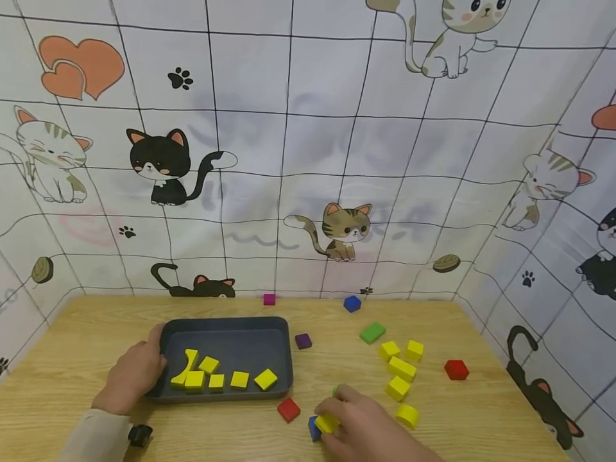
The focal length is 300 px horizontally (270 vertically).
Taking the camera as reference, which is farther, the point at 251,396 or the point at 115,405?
the point at 251,396

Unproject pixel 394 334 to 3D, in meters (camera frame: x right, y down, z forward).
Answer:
(0.201, 0.267, 0.723)

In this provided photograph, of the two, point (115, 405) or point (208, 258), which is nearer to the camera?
point (115, 405)

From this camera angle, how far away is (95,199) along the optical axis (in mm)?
564

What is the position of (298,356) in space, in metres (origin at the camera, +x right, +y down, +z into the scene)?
(-0.020, 0.294, 0.643)

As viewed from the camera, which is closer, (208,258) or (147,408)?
(147,408)

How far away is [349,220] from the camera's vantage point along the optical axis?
646 mm

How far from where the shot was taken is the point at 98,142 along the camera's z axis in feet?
1.614

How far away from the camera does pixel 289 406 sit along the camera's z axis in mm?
541

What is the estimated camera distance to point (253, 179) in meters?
0.576

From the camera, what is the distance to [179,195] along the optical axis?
0.579 m

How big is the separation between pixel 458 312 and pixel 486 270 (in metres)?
0.168

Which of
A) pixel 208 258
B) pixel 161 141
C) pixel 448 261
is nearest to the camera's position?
pixel 161 141

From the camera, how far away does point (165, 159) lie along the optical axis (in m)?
0.529

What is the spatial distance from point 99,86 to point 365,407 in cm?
63.7

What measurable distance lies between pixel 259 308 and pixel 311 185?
0.361 metres

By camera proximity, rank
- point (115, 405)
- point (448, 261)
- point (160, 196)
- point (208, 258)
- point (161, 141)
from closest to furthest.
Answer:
point (115, 405)
point (161, 141)
point (160, 196)
point (208, 258)
point (448, 261)

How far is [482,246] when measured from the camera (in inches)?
28.51

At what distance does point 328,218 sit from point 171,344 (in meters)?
0.446

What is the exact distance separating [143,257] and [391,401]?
1.993ft

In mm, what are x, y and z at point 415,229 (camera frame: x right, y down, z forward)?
(239, -3, 698)

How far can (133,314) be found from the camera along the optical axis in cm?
69.3

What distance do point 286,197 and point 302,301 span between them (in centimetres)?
33.1
